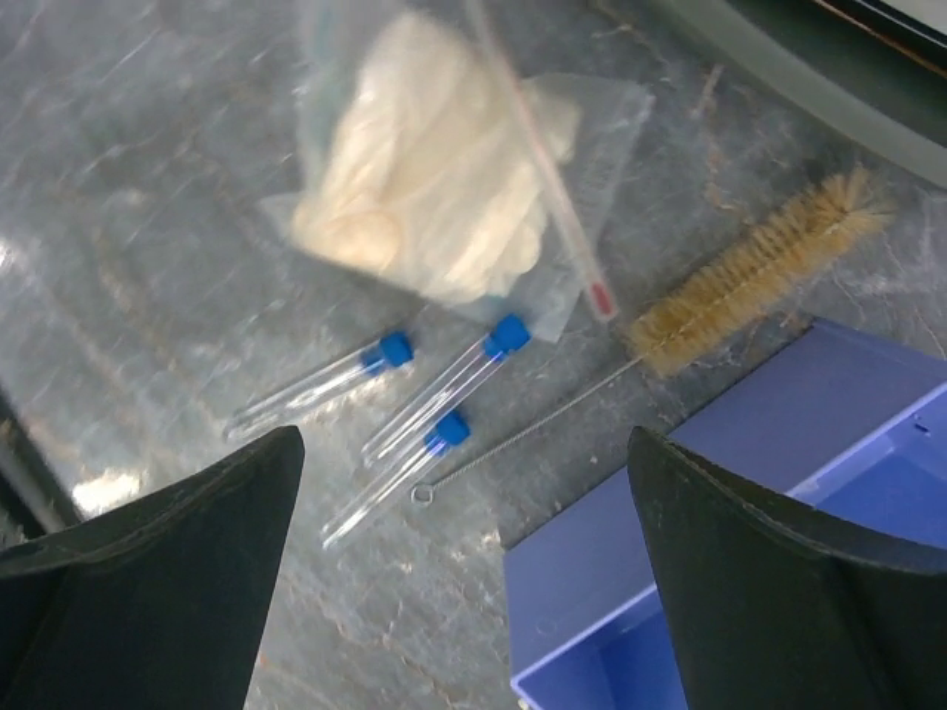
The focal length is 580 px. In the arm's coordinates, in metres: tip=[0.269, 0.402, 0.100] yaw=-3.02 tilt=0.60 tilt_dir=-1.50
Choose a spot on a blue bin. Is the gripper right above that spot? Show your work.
Blue bin: pixel (836, 425)
Spot straight below the gripper: (457, 353)
Error right in the image ~ 0.117 m
Error up in the image ~ -0.008 m
Image right, in the arm's axes = (cos(yaw), sin(yaw)) = (cos(-3.02), sin(-3.02)) = (-0.993, -0.121)
Image up, in the arm's axes = (-sin(yaw), cos(yaw)) = (0.121, -0.993)
Move = error right * image right + error up * image up = 0.117 * (-0.993, -0.121) + (-0.008) * (0.121, -0.993) = (-0.117, -0.006) m
Target = tip + move = (0.269, 0.402) + (-0.117, -0.006) = (0.152, 0.396) m
Distance to move = sqrt((-0.117)**2 + (-0.006)**2) = 0.117 m
Lined up (within 0.02 m)? 0.117 >= 0.02, so no
